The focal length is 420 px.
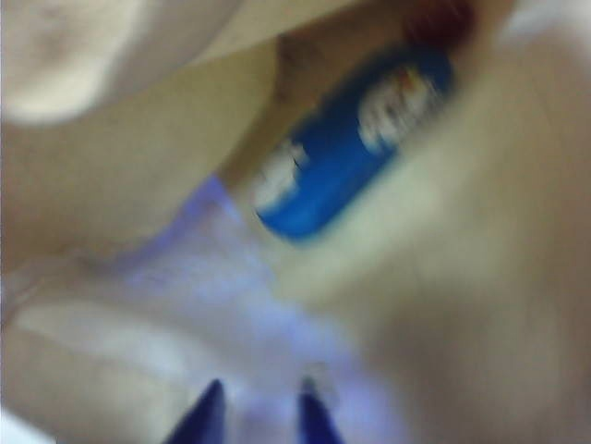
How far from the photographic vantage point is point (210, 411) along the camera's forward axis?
83mm

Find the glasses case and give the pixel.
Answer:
[352, 140]

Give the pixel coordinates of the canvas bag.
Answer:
(462, 305)
